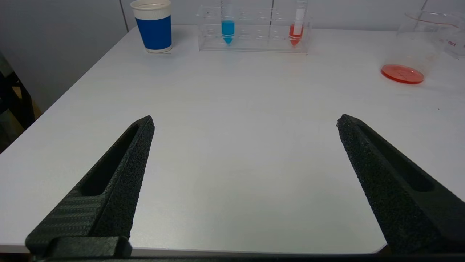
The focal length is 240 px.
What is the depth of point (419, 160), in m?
0.285
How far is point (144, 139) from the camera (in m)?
0.107
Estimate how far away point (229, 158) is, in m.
0.283
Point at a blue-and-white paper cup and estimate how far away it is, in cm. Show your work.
Pixel: (157, 40)
Endpoints: (138, 26), (171, 25)
Apparent size = √((171 − 138)² + (26 − 25)²) = 33 px
Real size ≈ 6.4 cm
Distance = focal length × real size / apparent size = 240 × 6.4 / 33 = 46.5 cm
